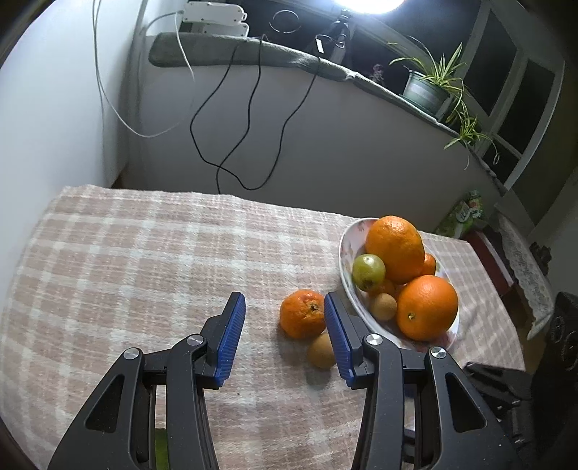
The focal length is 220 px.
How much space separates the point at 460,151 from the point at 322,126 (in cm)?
53.3

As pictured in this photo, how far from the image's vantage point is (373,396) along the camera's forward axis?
0.167 ft

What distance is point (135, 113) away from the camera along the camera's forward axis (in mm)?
353

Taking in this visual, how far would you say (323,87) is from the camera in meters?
0.391

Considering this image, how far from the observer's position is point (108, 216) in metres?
0.180

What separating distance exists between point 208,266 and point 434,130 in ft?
2.249

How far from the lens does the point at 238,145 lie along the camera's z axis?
45.9cm

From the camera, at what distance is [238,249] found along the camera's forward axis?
0.691 feet

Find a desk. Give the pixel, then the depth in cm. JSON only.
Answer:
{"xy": [144, 260], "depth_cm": 16.8}

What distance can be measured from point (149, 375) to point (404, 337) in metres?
0.202

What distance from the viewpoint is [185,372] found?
0.194 feet

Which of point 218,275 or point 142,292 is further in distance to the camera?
point 218,275

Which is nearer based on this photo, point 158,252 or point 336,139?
point 158,252

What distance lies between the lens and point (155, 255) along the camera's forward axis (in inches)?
6.91

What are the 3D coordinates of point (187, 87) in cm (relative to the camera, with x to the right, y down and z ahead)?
(-19.7, -30.8, 33.8)

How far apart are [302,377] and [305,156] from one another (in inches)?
19.41

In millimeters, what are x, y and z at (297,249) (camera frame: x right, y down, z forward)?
(13, 9, 236)

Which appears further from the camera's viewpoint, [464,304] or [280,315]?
[464,304]
